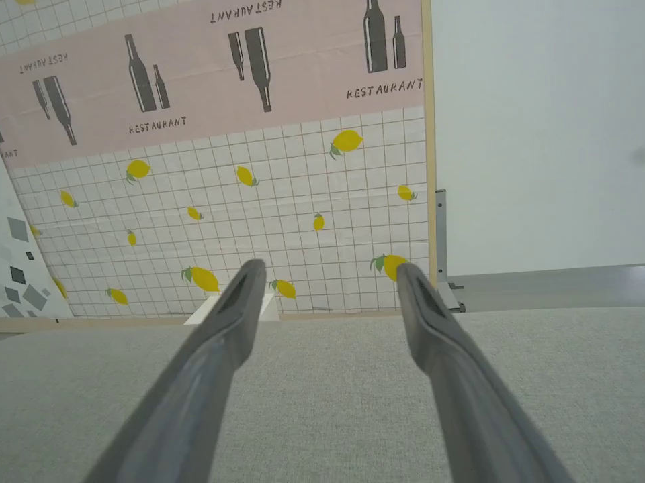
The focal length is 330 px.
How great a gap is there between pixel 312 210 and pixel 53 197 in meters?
0.812

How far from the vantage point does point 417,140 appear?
0.780 m

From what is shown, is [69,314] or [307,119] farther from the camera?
[69,314]

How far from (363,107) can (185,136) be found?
46.6cm

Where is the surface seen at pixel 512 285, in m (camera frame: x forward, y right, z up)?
(1.054, 0.602, -0.140)

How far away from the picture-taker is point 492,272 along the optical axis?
104.4 cm

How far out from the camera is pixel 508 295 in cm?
105.1

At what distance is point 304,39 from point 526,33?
557 mm

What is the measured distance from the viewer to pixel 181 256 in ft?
3.280

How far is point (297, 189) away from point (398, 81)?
0.348 m

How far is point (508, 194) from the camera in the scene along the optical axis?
3.126ft

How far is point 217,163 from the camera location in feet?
2.878

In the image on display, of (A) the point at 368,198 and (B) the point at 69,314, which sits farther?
(B) the point at 69,314

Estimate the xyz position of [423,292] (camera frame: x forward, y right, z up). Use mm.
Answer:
(97, 30, -15)

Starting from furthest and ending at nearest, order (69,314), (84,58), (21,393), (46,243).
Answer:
1. (69,314)
2. (46,243)
3. (84,58)
4. (21,393)

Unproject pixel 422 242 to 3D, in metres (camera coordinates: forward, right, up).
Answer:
(0.859, 0.259, -0.003)

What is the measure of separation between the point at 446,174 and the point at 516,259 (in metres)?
0.348

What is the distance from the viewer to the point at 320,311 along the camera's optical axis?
974 mm

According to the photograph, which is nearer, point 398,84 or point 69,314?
point 398,84

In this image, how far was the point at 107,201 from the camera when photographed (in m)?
0.969

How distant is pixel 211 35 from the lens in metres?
0.770

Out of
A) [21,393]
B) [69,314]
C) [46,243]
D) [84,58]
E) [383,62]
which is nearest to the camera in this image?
[21,393]

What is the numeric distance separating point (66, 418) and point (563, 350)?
50.2cm
